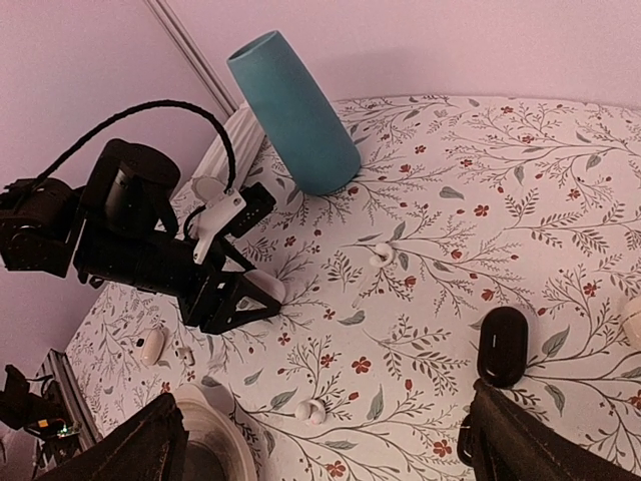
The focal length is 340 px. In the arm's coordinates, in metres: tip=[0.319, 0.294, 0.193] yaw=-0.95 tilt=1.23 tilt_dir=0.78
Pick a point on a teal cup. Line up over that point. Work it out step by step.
Teal cup: at (295, 110)
Spot straight below the gripper: (429, 457)
Offset right in the picture ≈ -0.052 m
Offset up in the picture ≈ 0.336 m
Picture right, in the arm's axes = (cos(yaw), sin(yaw)) = (cos(-0.95), sin(-0.95)) = (0.582, -0.813)
Picture up, in the arm's axes = (-sin(yaw), cos(yaw)) = (0.813, 0.582)
Move = offset right × picture right + offset up × picture up = -0.052 × (0.582, -0.813) + 0.336 × (0.813, 0.582) = (0.243, 0.238) m
New position = tip + move = (0.319, 0.294) + (0.243, 0.238) = (0.562, 0.532) m
Length of the move = √(0.243² + 0.238²) = 0.340 m
Lined up before moving (within 0.02 m)? 0.340 ≥ 0.02, so no
